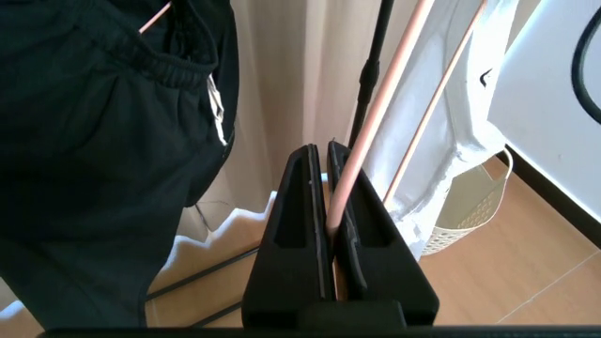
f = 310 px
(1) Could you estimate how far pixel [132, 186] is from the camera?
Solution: approx. 37.1 cm
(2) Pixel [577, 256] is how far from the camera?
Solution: approx. 121.0 cm
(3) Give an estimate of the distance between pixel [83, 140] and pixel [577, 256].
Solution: approx. 165.1 cm
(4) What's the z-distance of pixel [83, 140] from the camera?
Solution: approx. 29.5 cm
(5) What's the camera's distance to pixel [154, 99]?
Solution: approx. 34.9 cm
